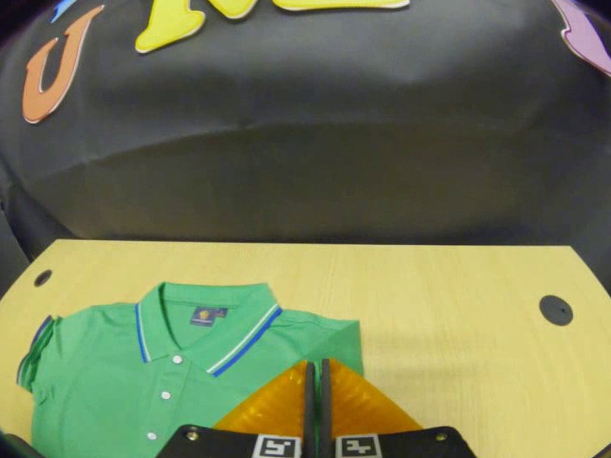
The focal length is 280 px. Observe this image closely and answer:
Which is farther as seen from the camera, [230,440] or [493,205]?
[493,205]

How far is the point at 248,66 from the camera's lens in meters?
0.243

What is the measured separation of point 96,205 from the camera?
401mm

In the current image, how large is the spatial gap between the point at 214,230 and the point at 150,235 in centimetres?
13.9

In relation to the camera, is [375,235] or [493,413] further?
[375,235]

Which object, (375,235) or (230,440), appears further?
(375,235)

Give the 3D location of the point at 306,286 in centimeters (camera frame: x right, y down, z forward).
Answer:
(0.1, 7.3, 29.9)

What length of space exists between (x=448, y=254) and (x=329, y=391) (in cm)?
28.9

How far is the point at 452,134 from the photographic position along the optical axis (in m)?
0.252

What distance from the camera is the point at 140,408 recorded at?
6.16 inches

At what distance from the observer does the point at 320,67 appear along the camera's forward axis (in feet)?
0.772

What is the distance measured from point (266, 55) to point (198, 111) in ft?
0.361

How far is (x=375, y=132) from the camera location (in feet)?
0.884

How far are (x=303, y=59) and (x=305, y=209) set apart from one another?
0.208 metres

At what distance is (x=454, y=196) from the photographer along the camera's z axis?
11.79 inches

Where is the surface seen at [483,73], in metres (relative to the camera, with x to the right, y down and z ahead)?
(0.186, -0.198, 0.197)

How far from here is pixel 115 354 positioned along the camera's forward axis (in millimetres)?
205
